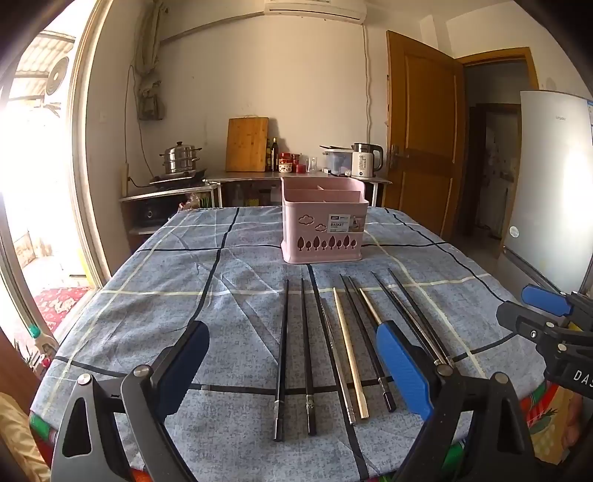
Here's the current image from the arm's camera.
Question: how far is it point [430, 189] to point [272, 301]
Measure in cm. Roughly is fine. Say it as you would aloud.
Answer: One hundred seventy-four centimetres.

Question: What depth would a depth sensor at the camera report for point [272, 301]? Measure in cm. Roughly is fine. Say it as you would aloud.
Answer: Thirty centimetres.

Question: Depth of point [421, 327] from the viewer? Measure in cm. Roughly is fine. Say it as you would aloud.
Answer: Twenty-five centimetres.

Question: Give the depth of point [155, 172] relative to the camera. Measure in cm. Roughly is fine. Say it as you would aloud.
Answer: One hundred fifty-five centimetres.

